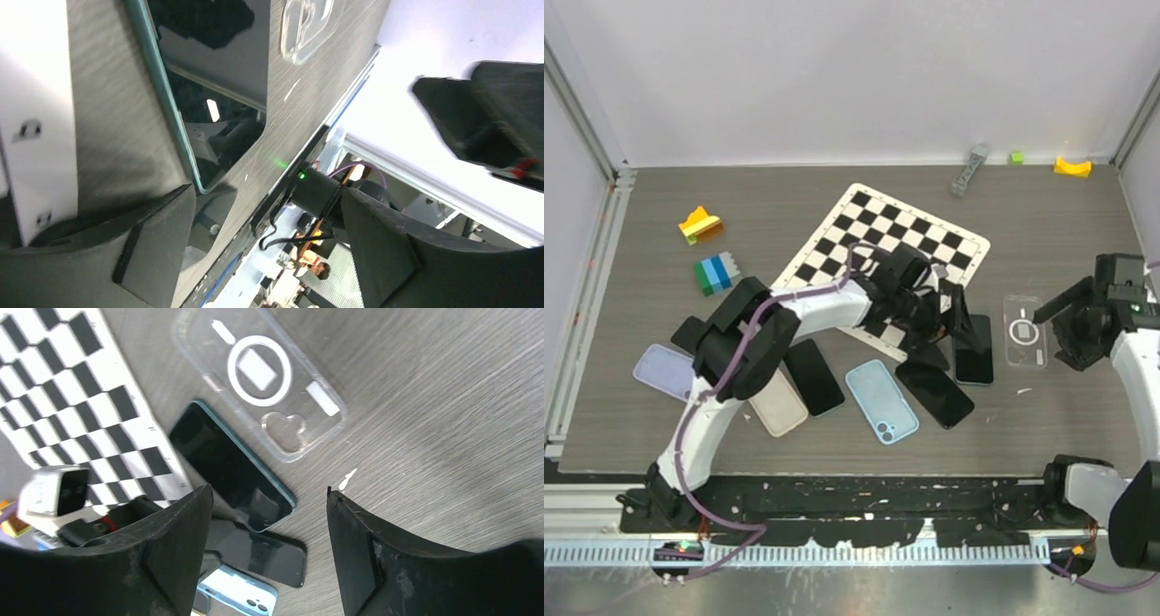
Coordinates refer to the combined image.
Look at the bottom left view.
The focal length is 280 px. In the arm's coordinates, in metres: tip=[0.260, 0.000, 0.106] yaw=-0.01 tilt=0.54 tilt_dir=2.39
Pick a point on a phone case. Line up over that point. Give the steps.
Phone case: at (260, 372)
Going straight down, the gripper lands at: (320, 426)
Offset right in the picture: about -0.054 m
Offset up in the picture: about 0.039 m
Picture right, in the arm's axes = (cos(yaw), sin(yaw)) = (cos(-0.01), sin(-0.01)) = (1.000, -0.010)
Picture up, in the arm's axes = (-sin(yaw), cos(yaw)) = (0.010, 1.000)
Move = offset right * picture right + offset up * picture up = -0.054 * (1.000, -0.010) + 0.039 * (0.010, 1.000) = (-0.054, 0.040) m
New position = tip + move = (0.260, 0.000) + (-0.054, 0.040) = (0.206, 0.040) m
Length of the move = sqrt((-0.054)^2 + 0.040^2) = 0.067 m
Lined up before the move (within 0.02 m)? 0.067 >= 0.02, so no
